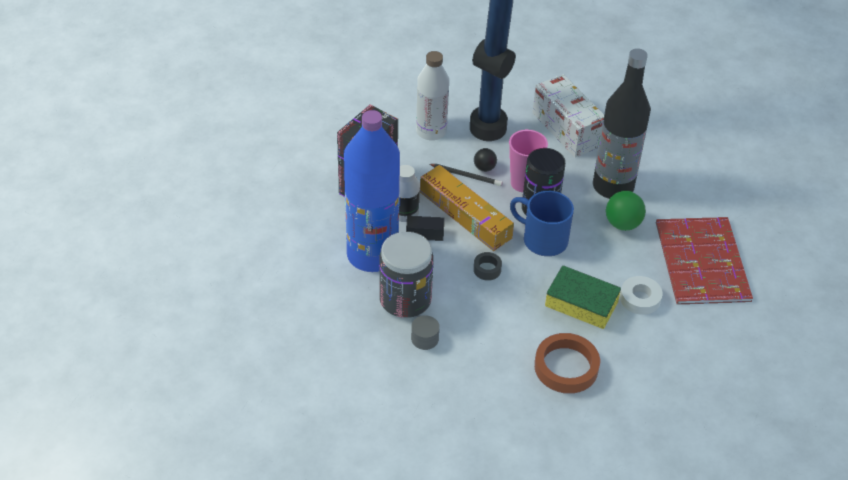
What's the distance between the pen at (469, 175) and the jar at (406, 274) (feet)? 1.2 feet.
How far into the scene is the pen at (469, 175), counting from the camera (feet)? 7.7 feet.
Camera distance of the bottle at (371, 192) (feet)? 6.7 feet.
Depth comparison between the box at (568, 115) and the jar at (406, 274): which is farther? The box.
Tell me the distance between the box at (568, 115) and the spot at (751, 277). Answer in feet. 1.4 feet.
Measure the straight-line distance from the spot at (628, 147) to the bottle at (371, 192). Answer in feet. 1.6 feet.
